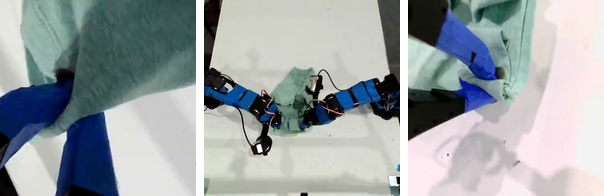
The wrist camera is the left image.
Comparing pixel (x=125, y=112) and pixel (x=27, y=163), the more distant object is pixel (x=27, y=163).
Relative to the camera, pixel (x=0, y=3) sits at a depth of 37.2 cm.
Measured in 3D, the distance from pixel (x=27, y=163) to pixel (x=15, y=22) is 19.7 cm.
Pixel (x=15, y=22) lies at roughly 36.0 cm from the camera.
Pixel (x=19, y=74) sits 39.3 cm from the camera.
